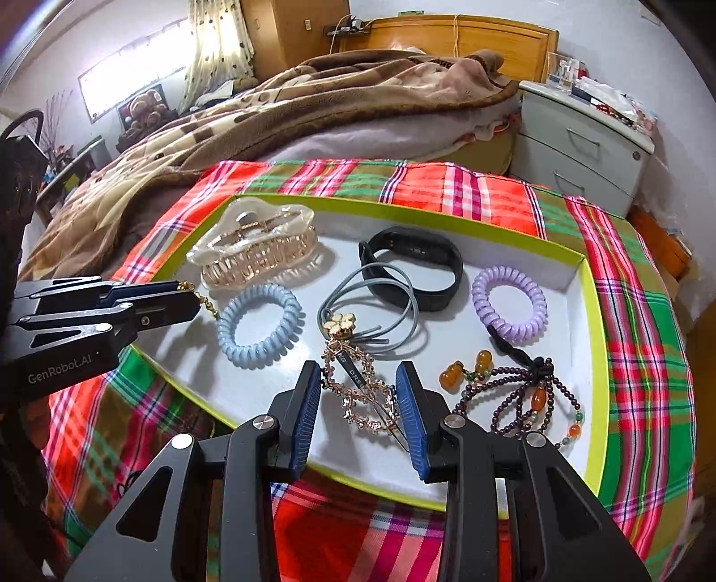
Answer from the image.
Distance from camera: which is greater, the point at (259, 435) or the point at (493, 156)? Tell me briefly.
The point at (493, 156), by depth.
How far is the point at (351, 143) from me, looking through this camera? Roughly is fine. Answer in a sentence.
The depth is 446 millimetres.
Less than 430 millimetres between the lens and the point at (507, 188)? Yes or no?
Yes
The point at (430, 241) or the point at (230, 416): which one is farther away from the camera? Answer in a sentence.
The point at (430, 241) sits farther back.
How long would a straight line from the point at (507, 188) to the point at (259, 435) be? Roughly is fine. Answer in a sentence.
I get 271 millimetres.
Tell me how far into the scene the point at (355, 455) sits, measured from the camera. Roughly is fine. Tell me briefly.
Approximately 114 millimetres.
